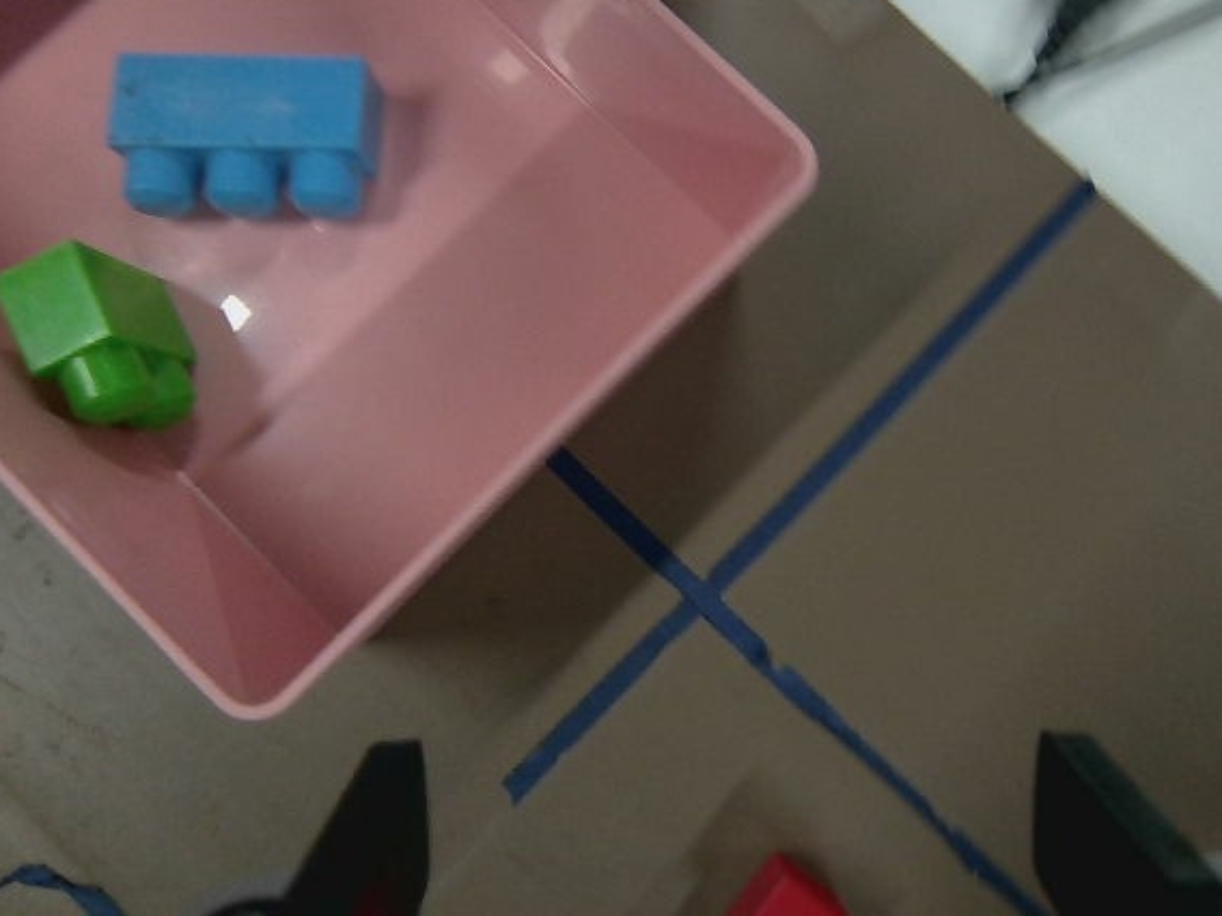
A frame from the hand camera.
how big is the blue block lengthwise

9.7 centimetres

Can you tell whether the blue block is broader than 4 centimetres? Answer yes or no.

yes

